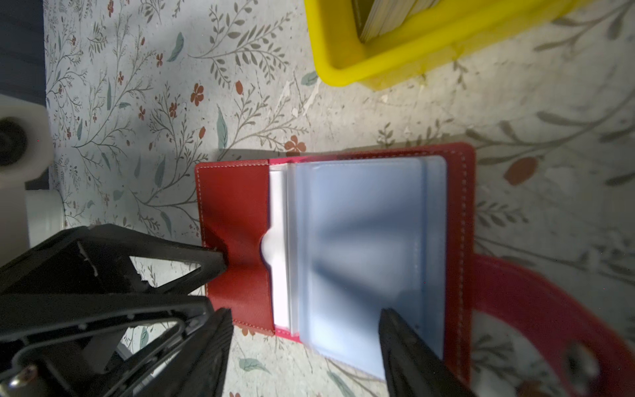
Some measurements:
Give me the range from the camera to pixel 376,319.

Somewhere near 10.4 centimetres.

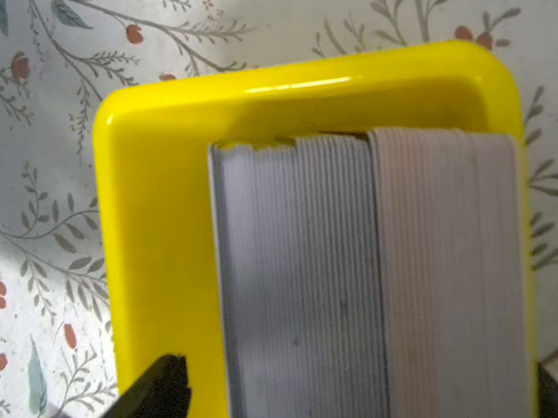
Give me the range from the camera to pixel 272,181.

Somewhere near 8.0 centimetres.

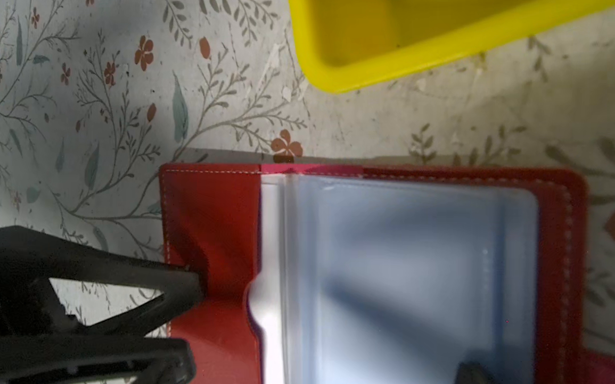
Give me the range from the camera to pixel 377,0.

Somewhere near 10.1 centimetres.

